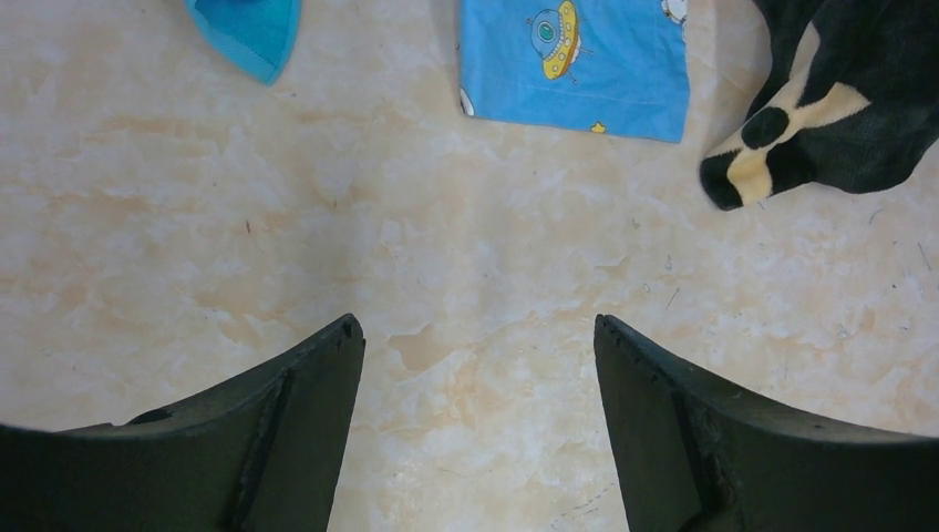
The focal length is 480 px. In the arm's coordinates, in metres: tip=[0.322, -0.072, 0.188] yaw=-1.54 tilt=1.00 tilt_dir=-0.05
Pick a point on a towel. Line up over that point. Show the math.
Towel: pixel (571, 63)
Spot straight below the gripper: (442, 327)
Offset right in the picture ≈ 0.088 m
Offset up in the picture ≈ 0.187 m
Picture right, in the arm's axes = (cos(yaw), sin(yaw)) = (cos(-1.54), sin(-1.54)) = (0.031, -1.000)
Picture up, in the arm's axes = (-sin(yaw), cos(yaw)) = (1.000, 0.031)
Move = offset right × picture right + offset up × picture up = 0.088 × (0.031, -1.000) + 0.187 × (1.000, 0.031) = (0.190, -0.082) m
Goal = tip + move = (0.322, -0.072) + (0.190, -0.082) = (0.512, -0.154) m
Distance to move = √(0.190² + (-0.082)²) = 0.207 m
Lined up already (within 0.02 m)? 0.207 ≥ 0.02, so no
